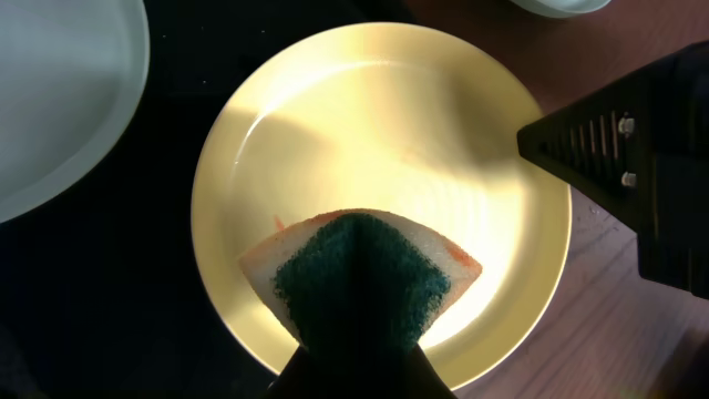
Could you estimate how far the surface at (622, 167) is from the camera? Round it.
Approx. 13 centimeters.
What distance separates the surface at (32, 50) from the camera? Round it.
Approx. 17 centimeters.
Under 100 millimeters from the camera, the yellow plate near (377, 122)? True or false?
False.
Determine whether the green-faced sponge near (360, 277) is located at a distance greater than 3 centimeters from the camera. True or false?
True.
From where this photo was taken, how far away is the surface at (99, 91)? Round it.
Approx. 17 centimeters.
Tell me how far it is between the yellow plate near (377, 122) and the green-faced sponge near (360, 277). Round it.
Approx. 13 centimeters.
